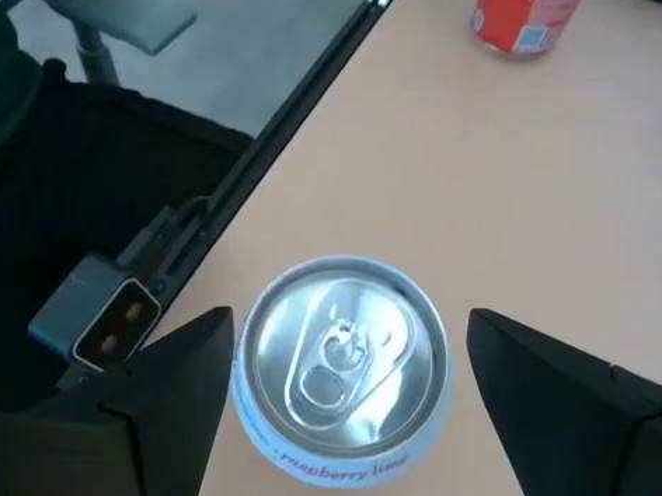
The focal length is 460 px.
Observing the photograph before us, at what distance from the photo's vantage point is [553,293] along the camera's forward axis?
267 mm

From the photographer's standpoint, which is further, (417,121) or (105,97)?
(105,97)

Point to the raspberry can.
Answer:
[341, 363]

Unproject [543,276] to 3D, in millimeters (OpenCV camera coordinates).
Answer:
(125, 17, 272)

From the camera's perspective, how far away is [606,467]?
0.07 metres

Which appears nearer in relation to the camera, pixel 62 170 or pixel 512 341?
pixel 512 341

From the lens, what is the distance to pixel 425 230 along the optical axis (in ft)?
0.93

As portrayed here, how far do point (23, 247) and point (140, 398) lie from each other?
363 mm

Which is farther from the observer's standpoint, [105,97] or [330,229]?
[105,97]

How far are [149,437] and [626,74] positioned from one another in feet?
1.33

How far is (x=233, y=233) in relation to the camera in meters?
0.28

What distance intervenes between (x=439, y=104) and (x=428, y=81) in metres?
0.02

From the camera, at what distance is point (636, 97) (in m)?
0.34

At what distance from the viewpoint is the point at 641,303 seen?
0.27m

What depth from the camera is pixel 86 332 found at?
0.592ft

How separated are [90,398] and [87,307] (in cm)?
14.2

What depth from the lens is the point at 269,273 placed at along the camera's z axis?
266 mm

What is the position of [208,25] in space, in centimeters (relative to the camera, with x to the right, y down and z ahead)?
(-35.1, -63.3, 127.6)
